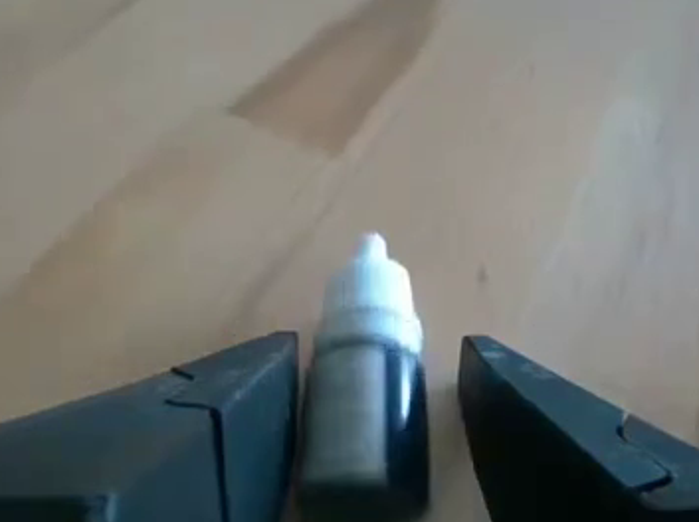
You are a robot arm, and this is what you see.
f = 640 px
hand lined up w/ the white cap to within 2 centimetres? yes
